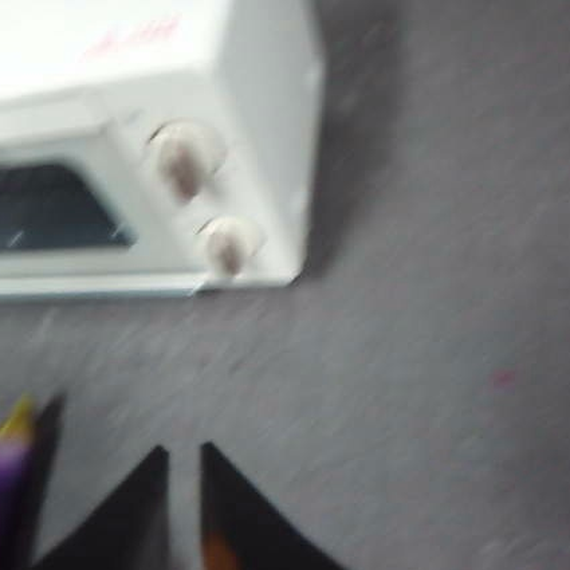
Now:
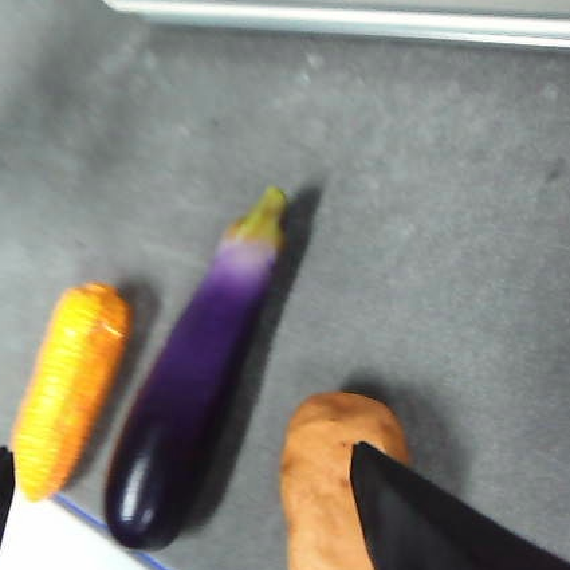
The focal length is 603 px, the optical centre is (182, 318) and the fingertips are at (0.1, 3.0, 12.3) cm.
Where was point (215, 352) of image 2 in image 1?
out of view
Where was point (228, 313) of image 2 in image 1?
out of view
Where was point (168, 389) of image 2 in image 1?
out of view
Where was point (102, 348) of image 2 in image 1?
out of view
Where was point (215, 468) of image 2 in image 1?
out of view
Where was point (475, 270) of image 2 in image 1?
[168, 432]
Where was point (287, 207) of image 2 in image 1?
[38, 411]
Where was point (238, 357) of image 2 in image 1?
[7, 532]
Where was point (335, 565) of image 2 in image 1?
out of view
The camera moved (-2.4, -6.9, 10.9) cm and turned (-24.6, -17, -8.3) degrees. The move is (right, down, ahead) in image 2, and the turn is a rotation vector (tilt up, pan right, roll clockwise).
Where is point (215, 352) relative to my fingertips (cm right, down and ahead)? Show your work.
Match in image 1: out of view, so can't triangulate
Depth ~ 30.9 cm
Right of the camera = (x - centre x) * depth / focal length = (215 - 182) * 30.9 / 603 = 1.7 cm
Down from the camera = (y - centre y) * depth / focal length = (352 - 318) * 30.9 / 603 = 1.7 cm
From the fingertips = (right, down, depth) - fingertips = (1.7, 1.7, 30.9) - (0.1, 3.0, 12.3) = (1.6, -1.3, 18.6) cm
Is that point where the fingertips would close? no
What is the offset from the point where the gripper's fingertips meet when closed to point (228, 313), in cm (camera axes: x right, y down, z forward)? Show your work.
Match in image 1: out of view, so can't triangulate
Depth ~ 31.0 cm
Right of the camera = (x - centre x) * depth / focal length = (228 - 182) * 31.0 / 603 = 2.4 cm
Down from the camera = (y - centre y) * depth / focal length = (313 - 318) * 31.0 / 603 = -0.3 cm
From the fingertips = (right, down, depth) - fingertips = (2.4, -0.3, 31.0) - (0.1, 3.0, 12.3) = (2.3, -3.3, 18.7) cm
Is that point where the fingertips would close? no
